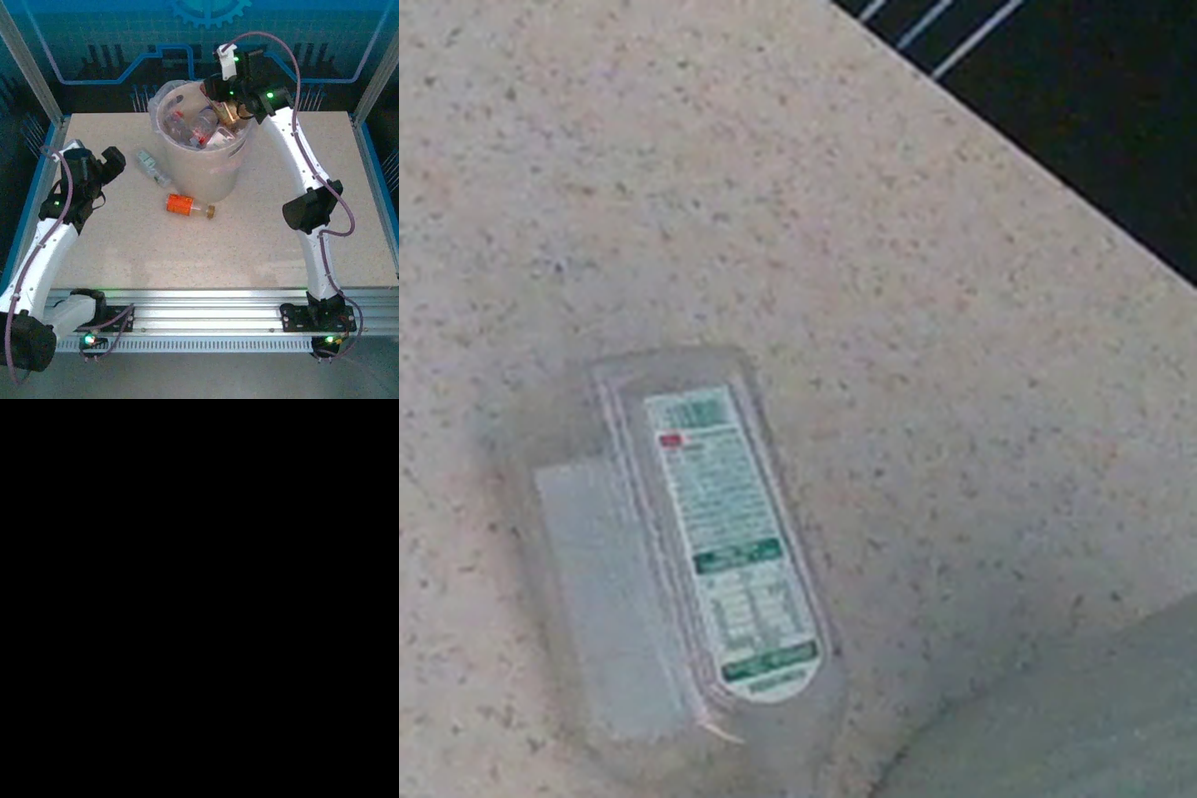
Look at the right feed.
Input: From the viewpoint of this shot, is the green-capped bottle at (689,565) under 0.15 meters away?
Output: no
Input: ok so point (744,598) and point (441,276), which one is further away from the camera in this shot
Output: point (441,276)
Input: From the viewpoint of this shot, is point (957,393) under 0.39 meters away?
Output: no
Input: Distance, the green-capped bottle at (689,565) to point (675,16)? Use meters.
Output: 0.240 meters
